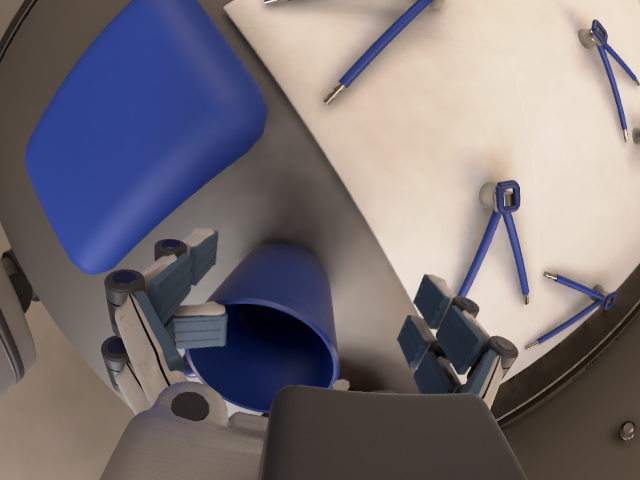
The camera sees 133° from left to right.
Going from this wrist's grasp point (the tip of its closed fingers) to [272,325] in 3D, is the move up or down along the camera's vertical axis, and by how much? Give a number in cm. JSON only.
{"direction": "down", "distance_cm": 4.5}

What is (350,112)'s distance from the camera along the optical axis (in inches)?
6.99

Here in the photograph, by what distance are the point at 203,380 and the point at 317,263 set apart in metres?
0.116

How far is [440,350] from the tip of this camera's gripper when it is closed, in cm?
7.3

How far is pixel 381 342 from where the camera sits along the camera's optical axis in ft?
0.799

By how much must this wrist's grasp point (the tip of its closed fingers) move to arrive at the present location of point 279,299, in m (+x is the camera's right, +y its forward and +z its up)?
(-0.017, -0.019, 0.002)

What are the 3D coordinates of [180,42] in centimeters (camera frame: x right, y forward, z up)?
(-8.1, 11.7, 11.5)

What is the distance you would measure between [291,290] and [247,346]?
0.089 meters

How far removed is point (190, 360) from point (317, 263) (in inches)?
4.45

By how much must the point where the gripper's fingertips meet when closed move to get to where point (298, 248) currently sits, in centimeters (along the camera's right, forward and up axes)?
(-1.4, 6.2, 2.4)

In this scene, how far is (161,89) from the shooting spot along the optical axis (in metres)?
0.124

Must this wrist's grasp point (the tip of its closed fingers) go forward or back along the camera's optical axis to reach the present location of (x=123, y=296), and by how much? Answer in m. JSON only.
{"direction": "back", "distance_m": 0.077}

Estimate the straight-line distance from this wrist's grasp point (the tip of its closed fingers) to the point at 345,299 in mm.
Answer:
88

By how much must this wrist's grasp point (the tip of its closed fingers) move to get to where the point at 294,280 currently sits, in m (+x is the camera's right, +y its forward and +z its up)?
(-0.012, 0.007, 0.007)

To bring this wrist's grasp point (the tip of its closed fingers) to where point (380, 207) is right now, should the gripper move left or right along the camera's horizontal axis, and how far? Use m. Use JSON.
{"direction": "right", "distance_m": 0.047}

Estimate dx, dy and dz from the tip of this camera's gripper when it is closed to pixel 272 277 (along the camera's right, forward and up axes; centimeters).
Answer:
(-2.4, 0.2, 0.9)

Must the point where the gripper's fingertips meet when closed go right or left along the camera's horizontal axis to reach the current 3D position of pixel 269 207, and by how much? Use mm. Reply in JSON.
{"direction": "left", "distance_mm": 36}

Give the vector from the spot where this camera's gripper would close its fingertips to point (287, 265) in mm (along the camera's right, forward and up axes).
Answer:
(-18, 23, 14)

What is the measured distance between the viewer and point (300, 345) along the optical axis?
20.5 centimetres

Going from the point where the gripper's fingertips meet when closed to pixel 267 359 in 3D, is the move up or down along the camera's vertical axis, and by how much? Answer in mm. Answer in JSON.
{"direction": "down", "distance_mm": 61}
